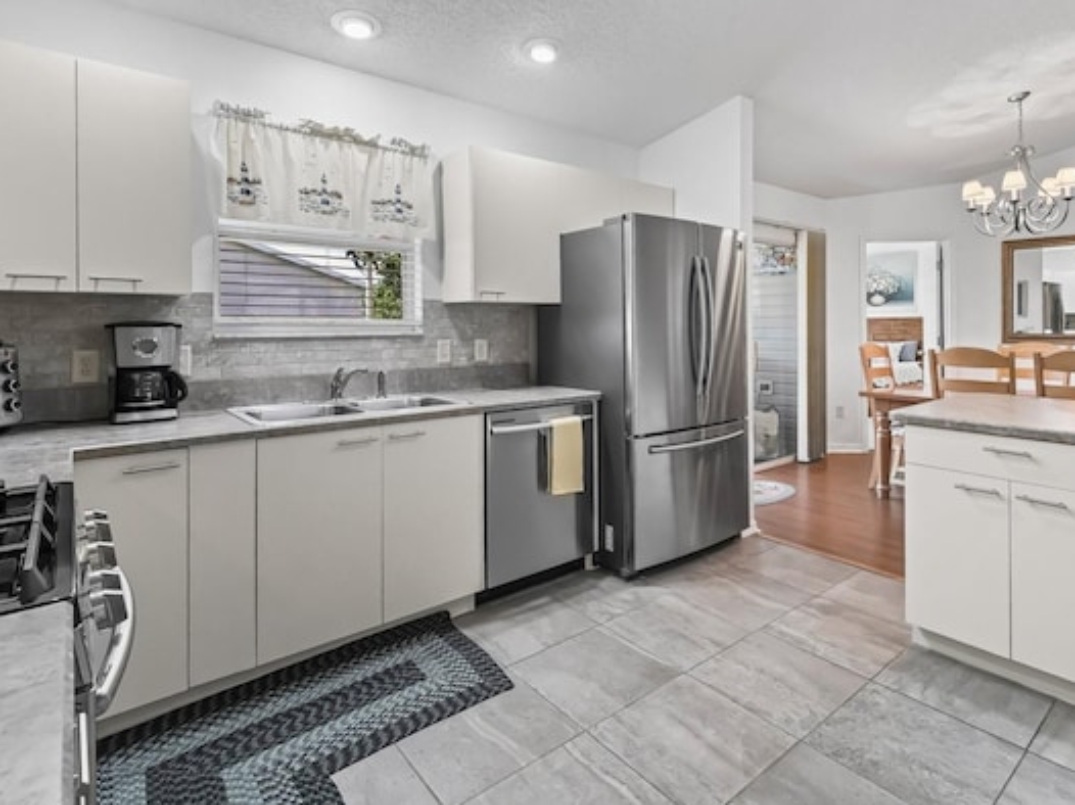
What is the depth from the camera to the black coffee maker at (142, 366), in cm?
219.3
